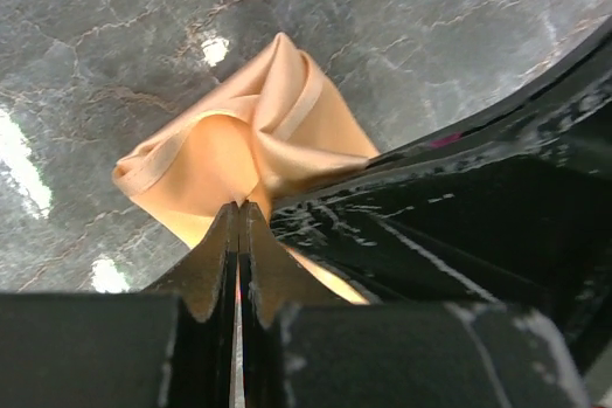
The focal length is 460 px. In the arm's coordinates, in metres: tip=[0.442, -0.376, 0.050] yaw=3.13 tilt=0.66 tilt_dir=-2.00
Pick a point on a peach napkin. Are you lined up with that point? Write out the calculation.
Peach napkin: at (276, 131)
Where the gripper would land, going straight down: (214, 178)
Gap right in the image ≈ 0.012 m
Gap up in the image ≈ 0.026 m
Image right, in the arm's axes = (cos(yaw), sin(yaw)) = (cos(3.13), sin(3.13)) = (-1.000, 0.012)
Image up, in the arm's axes = (-sin(yaw), cos(yaw)) = (-0.012, -1.000)
Move = gap right · image right + gap up · image up = 0.012 · (-1.000, 0.012) + 0.026 · (-0.012, -1.000) = (-0.012, -0.026) m
Goal = tip + move = (0.442, -0.376) + (-0.012, -0.026) = (0.430, -0.402) m
Length of the move = √((-0.012)² + (-0.026)²) = 0.029 m
Lined up (within 0.02 m)? 0.029 ≥ 0.02, so no
